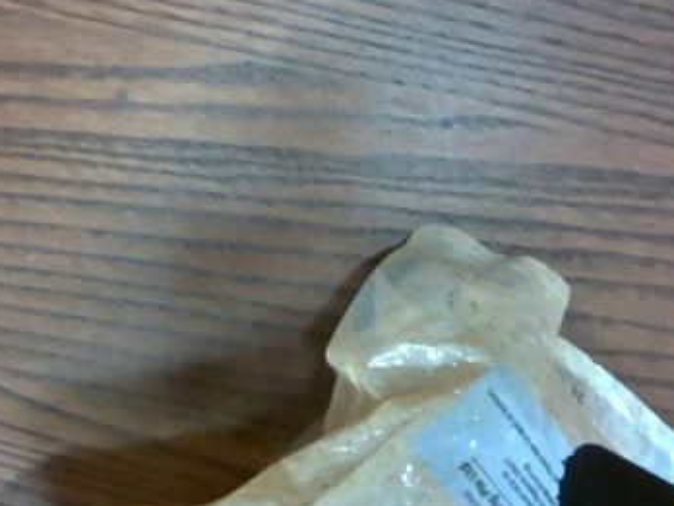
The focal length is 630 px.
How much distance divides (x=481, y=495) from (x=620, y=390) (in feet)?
0.235

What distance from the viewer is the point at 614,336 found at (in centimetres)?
20.8

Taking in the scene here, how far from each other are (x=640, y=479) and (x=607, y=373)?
4.99 inches

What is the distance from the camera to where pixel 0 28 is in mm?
186

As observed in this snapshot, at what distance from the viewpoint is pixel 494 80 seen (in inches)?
7.67

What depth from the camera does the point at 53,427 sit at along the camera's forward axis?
0.675 feet

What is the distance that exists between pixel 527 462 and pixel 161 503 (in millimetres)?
123

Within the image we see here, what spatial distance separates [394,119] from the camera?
19.5 centimetres

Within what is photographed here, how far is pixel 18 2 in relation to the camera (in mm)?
185

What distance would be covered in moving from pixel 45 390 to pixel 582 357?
0.568 feet

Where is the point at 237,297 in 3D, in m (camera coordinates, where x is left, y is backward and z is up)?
(0.033, -0.201, -0.014)

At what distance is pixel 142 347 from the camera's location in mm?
203

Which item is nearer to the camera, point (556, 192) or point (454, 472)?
point (454, 472)

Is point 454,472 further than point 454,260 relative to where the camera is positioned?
No

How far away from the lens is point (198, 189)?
0.643 ft

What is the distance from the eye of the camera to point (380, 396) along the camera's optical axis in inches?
6.58

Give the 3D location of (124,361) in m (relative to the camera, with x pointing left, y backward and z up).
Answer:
(0.071, -0.203, -0.036)

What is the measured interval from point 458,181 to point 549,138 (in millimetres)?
30

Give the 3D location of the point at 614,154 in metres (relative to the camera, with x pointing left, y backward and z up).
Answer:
(-0.083, -0.199, 0.030)

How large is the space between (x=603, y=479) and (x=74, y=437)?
174mm
